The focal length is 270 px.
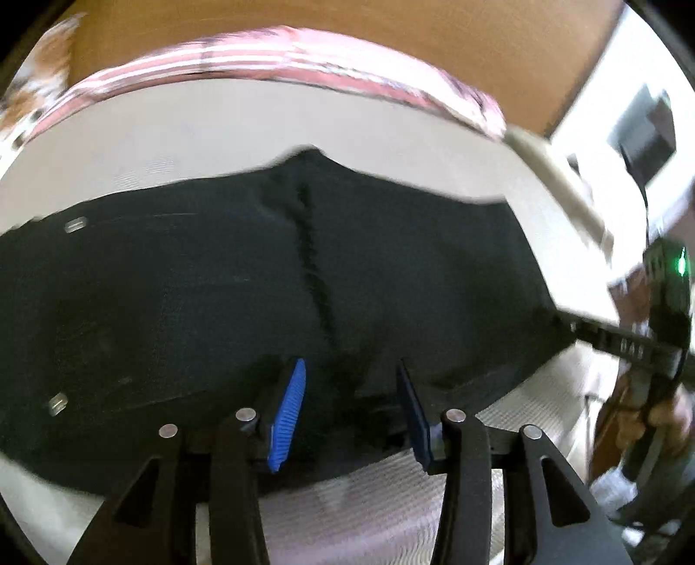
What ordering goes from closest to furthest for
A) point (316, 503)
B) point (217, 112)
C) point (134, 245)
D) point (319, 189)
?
point (316, 503), point (134, 245), point (319, 189), point (217, 112)

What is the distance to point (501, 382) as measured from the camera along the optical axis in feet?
0.593

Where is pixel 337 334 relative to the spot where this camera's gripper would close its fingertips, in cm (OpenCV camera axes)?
(-0.7, -1.0, 3.3)

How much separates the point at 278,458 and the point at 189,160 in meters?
0.261

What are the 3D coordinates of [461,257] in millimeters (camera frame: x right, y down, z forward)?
(107, -35, 238)

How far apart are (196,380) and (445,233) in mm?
242

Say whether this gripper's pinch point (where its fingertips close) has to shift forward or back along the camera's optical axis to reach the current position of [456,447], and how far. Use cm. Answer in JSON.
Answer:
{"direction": "back", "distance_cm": 6.8}

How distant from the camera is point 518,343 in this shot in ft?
0.670

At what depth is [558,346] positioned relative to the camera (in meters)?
0.213

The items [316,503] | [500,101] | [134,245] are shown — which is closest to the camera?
[316,503]

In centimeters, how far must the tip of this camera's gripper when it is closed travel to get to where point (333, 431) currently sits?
4.1

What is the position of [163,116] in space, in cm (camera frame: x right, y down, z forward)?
(-24.3, -23.2, 22.7)

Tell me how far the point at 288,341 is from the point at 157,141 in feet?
0.884

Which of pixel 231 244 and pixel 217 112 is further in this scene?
pixel 217 112

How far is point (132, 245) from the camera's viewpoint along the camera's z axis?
139mm

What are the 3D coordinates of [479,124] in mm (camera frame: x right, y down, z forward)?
(309, -402, 486)

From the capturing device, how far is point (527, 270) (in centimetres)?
26.9

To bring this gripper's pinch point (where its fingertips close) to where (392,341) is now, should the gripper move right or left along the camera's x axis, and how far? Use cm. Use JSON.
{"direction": "right", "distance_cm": 2.9}

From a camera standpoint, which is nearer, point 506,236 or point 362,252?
point 362,252

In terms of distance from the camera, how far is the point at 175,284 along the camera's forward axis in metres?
0.141

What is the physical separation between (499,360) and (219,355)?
204 mm

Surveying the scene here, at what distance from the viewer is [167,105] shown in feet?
0.787

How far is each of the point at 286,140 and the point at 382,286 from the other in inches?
7.83

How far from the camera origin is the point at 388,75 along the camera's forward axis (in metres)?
0.362

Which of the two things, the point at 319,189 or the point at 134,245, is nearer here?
the point at 134,245

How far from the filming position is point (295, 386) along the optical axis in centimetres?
10.2

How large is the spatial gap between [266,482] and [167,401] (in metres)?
0.067
